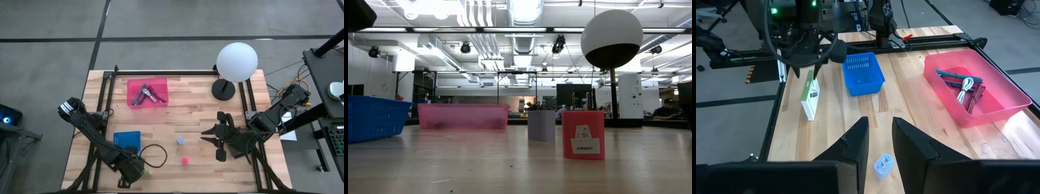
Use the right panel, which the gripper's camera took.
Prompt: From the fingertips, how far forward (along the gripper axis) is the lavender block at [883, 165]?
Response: 19.0 centimeters.

